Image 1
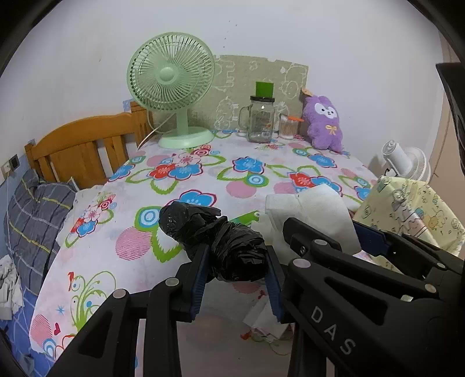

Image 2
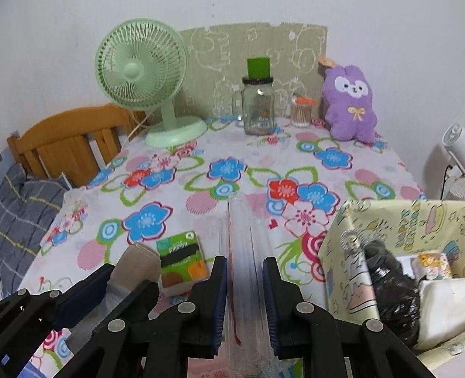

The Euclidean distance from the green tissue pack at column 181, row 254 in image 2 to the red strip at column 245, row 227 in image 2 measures 15.3 centimeters.
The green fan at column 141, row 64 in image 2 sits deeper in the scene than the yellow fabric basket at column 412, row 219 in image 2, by 19.8 centimeters.
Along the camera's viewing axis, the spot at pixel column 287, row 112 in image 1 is 57.9 centimeters out.
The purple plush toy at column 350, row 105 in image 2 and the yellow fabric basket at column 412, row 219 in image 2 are 37.2 centimeters apart.
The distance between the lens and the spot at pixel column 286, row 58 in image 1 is 44.7 centimeters.
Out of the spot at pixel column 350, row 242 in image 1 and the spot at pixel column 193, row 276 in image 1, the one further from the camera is the spot at pixel column 350, row 242 in image 1.
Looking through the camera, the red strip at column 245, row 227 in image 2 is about 12.3 centimeters away.
